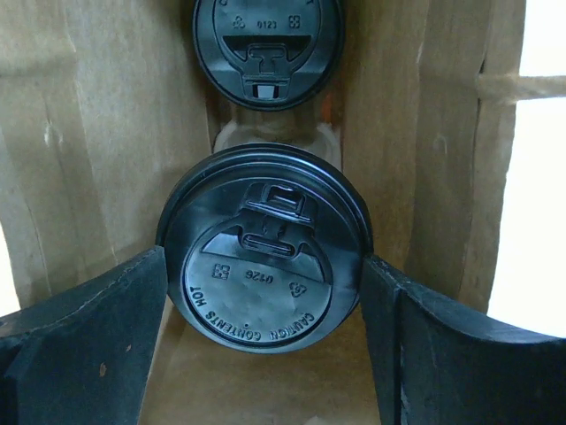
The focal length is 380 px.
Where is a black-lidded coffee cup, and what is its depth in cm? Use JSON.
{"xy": [264, 257], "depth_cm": 13.9}
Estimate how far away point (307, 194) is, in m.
0.134
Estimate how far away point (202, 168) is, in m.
0.138
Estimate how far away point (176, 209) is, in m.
0.138
